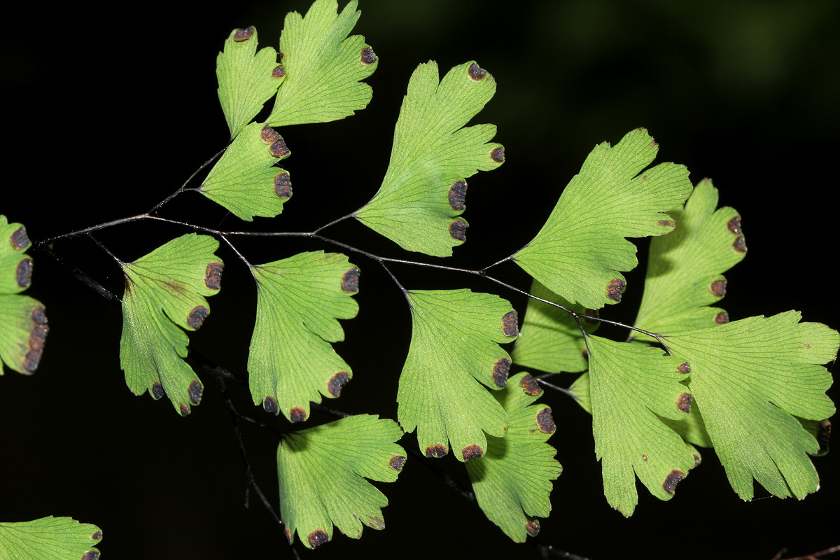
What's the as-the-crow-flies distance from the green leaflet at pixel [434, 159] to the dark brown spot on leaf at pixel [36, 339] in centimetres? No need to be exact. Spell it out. four centimetres
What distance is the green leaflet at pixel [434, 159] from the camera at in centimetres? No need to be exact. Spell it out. ten centimetres
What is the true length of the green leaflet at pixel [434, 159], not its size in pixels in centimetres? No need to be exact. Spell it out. two centimetres
